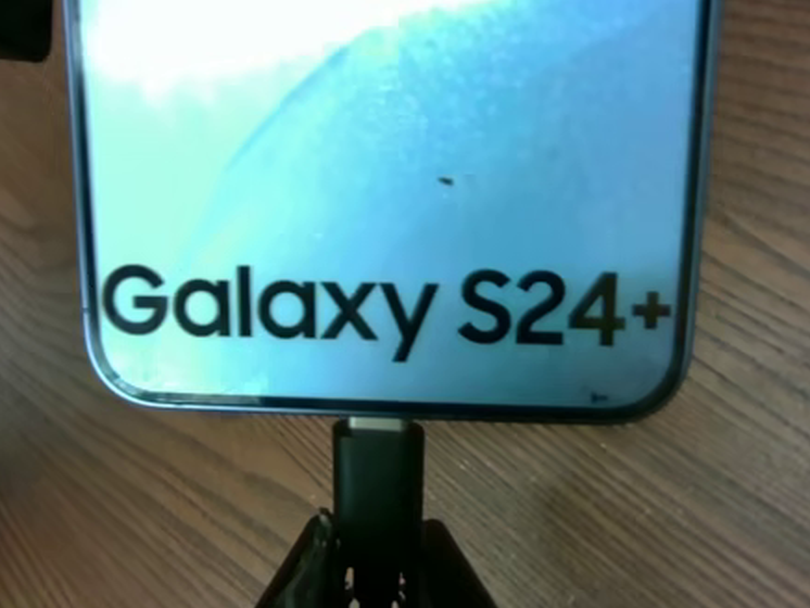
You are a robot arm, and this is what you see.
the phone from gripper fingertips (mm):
58
